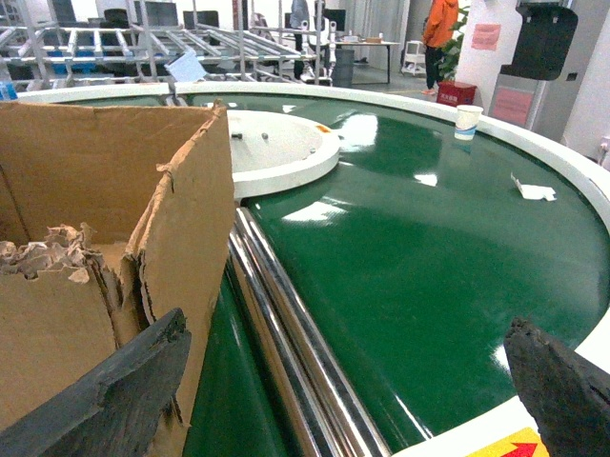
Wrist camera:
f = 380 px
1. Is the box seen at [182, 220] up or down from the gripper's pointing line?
down
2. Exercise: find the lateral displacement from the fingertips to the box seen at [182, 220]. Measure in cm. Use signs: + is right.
-9.9
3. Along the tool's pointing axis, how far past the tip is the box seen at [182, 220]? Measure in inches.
5.9
